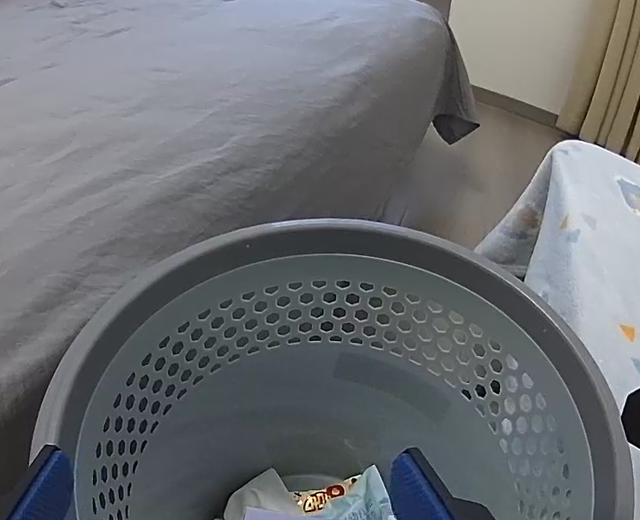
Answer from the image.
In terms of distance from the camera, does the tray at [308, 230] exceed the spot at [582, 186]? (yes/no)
not in frame

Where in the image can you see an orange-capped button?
not in view

In this picture, how far from the camera is the round grey perforated trash basket at [334, 247] (m)? Roughly is fine.
0.28

